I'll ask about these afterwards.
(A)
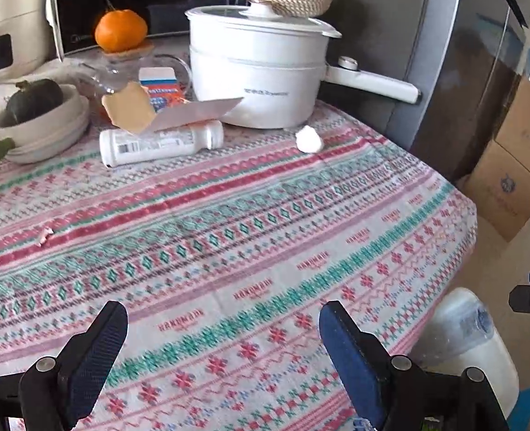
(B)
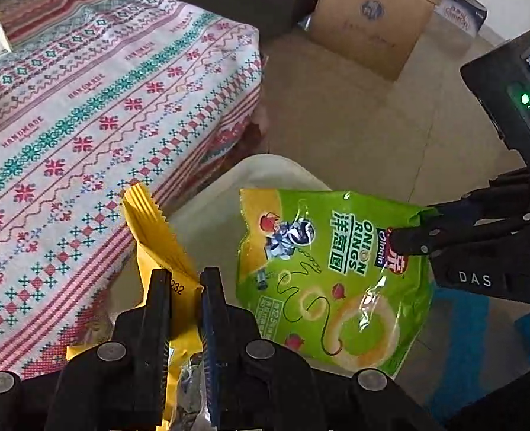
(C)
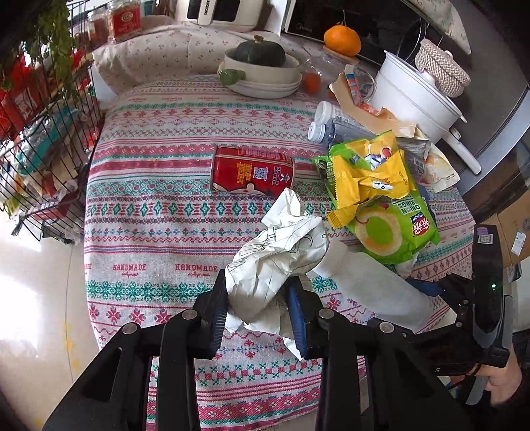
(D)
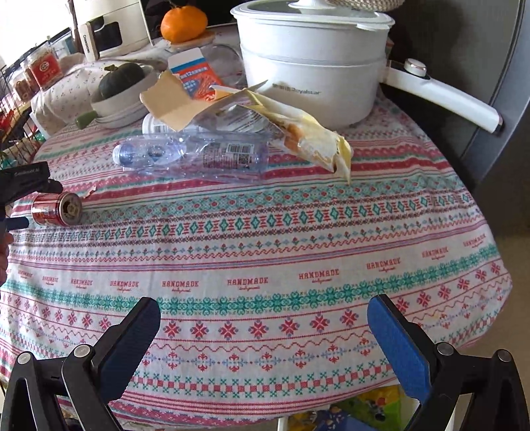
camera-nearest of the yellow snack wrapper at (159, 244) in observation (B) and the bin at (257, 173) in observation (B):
The yellow snack wrapper
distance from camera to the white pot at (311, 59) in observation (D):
22.9 cm
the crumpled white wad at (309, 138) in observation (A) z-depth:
40.1 cm
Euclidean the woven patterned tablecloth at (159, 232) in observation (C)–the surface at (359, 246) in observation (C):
23.1 cm
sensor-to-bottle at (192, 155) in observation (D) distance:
25.9 cm
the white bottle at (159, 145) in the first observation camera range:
33.1 cm
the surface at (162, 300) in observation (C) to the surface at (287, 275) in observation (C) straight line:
12.7 cm
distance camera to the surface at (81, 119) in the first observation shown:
35.0 cm
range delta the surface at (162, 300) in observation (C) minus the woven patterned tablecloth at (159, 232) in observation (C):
-3.2 cm
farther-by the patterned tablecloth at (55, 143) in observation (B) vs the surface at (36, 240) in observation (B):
4.0 cm
